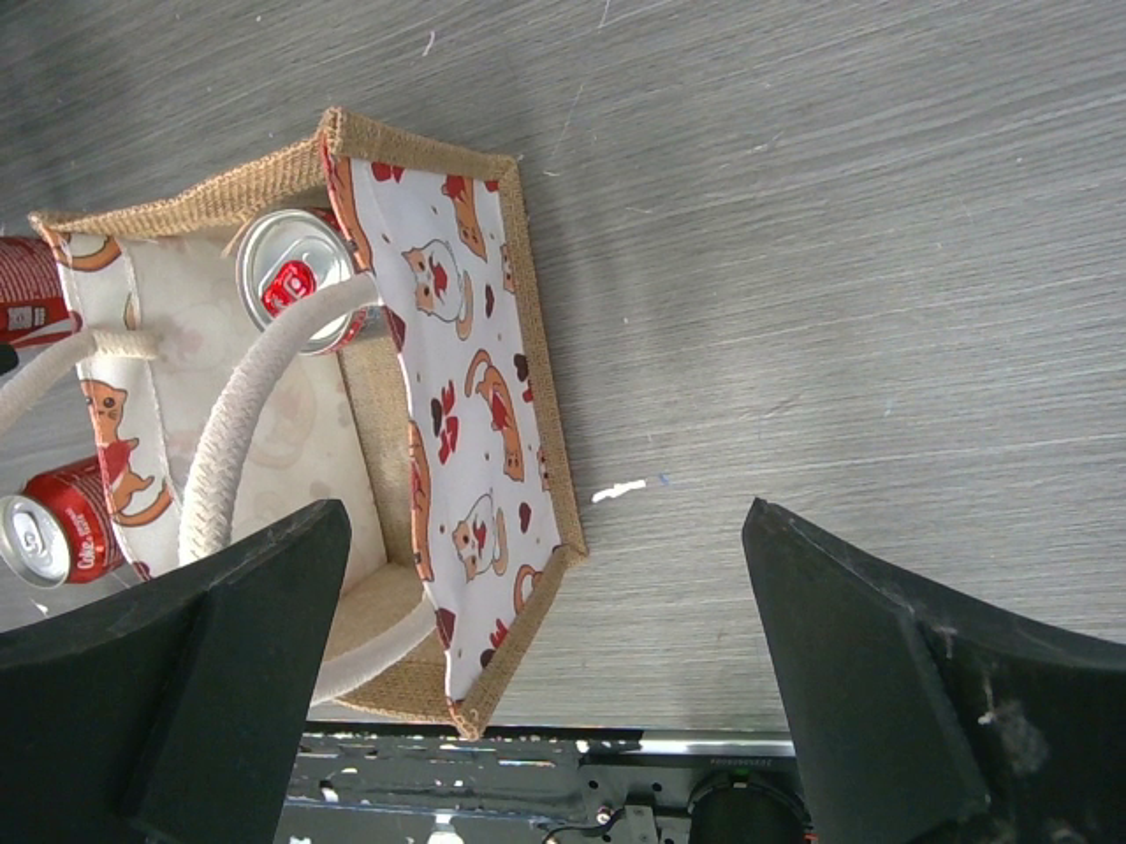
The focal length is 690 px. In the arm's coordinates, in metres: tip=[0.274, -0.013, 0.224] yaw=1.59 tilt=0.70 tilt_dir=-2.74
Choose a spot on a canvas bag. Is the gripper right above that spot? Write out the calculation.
Canvas bag: at (412, 180)
Spot straight below the gripper: (676, 370)
Gap right in the picture ≈ -0.088 m
Gap up in the picture ≈ 0.084 m
Picture right, in the arm's axes = (cos(yaw), sin(yaw)) = (cos(1.59), sin(1.59)) = (-0.019, 1.000)
Picture up, in the arm's axes = (-sin(yaw), cos(yaw)) = (-1.000, -0.019)
Move = gap right × picture right + gap up × picture up = -0.088 × (-0.019, 1.000) + 0.084 × (-1.000, -0.019) = (-0.082, -0.090) m
Goal = tip + move = (0.274, -0.013) + (-0.082, -0.090) = (0.192, -0.103) m
Distance to move = √((-0.082)² + (-0.090)²) = 0.122 m
Lined up (within 0.02 m)? 0.122 ≥ 0.02, so no
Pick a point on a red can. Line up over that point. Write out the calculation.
Red can: at (57, 535)
Spot straight below the gripper: (676, 370)
Gap right in the picture ≈ -0.298 m
Gap up in the picture ≈ -0.081 m
Picture right, in the arm's axes = (cos(yaw), sin(yaw)) = (cos(1.59), sin(1.59)) = (-0.019, 1.000)
Picture up, in the arm's axes = (-sin(yaw), cos(yaw)) = (-1.000, -0.019)
Move = gap right × picture right + gap up × picture up = -0.298 × (-0.019, 1.000) + (-0.081) × (-1.000, -0.019) = (0.087, -0.296) m
Goal = tip + move = (0.274, -0.013) + (0.087, -0.296) = (0.361, -0.309) m
Distance to move = √(0.087² + (-0.296)²) = 0.309 m
Lined up before the move (within 0.02 m)? 0.309 ≥ 0.02, so no
